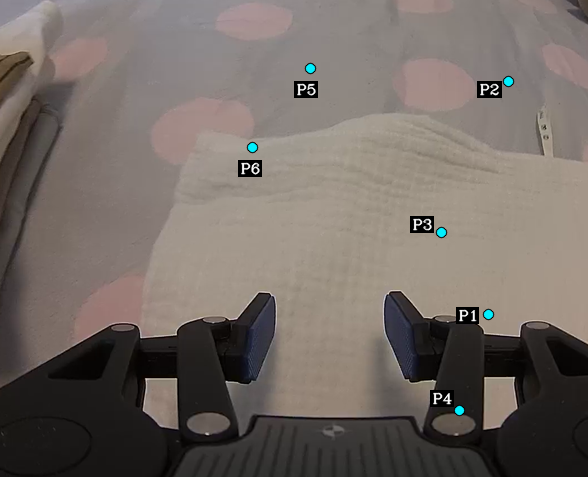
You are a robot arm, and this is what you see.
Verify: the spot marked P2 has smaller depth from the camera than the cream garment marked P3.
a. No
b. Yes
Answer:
a
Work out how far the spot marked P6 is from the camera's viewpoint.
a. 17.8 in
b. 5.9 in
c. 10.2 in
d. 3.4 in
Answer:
c
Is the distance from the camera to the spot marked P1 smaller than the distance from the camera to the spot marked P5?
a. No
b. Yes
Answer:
b
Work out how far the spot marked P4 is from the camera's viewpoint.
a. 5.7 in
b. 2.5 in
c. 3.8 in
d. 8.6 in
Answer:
b
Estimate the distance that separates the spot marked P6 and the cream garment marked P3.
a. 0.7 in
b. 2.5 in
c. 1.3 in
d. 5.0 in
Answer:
d
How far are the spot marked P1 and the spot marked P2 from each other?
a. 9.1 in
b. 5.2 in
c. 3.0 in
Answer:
a
